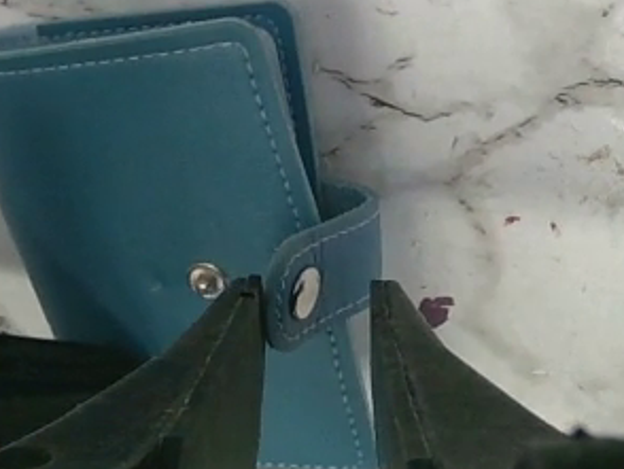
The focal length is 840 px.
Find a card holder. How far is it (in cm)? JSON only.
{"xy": [145, 149], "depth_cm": 15.4}
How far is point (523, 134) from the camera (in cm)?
17.1
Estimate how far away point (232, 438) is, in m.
0.11
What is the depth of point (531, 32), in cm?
16.1
